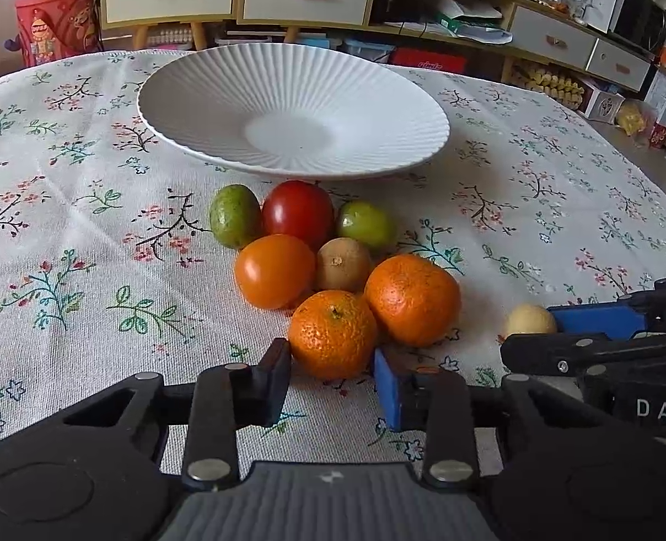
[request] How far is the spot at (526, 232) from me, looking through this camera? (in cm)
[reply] 25.2
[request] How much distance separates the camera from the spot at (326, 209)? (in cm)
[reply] 19.7
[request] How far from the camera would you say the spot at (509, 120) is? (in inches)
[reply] 15.7
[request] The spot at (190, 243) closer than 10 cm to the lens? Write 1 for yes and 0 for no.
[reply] 0
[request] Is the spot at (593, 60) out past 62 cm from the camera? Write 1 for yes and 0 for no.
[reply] 1
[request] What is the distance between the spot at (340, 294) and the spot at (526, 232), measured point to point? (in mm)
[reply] 161
